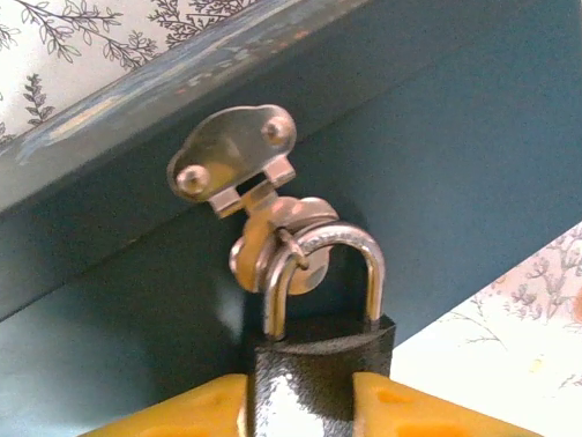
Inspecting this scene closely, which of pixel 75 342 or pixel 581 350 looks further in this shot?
pixel 581 350

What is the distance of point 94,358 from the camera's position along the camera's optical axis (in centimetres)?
8.9

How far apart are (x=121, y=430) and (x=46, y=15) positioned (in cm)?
16.4

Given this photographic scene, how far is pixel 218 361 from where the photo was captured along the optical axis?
3.70 inches

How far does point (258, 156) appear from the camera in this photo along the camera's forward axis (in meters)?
0.076

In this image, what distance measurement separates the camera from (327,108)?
82mm

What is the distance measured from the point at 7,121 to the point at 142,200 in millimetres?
140

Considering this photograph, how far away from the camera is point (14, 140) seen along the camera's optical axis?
0.171 meters

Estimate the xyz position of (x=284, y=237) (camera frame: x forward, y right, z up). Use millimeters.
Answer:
(80, -1, -3)

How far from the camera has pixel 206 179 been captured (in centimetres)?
7.4

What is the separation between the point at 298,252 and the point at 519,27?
0.064 meters

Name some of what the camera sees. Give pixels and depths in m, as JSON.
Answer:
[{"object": "blue box", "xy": [472, 125], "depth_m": 0.099}, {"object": "hanging padlock", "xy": [316, 356], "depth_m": 0.086}]

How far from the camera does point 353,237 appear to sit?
84 millimetres

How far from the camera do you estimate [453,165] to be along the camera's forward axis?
0.334 ft

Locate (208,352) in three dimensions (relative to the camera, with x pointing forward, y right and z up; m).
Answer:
(0.091, -0.017, -0.027)

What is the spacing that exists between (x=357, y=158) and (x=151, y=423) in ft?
0.194
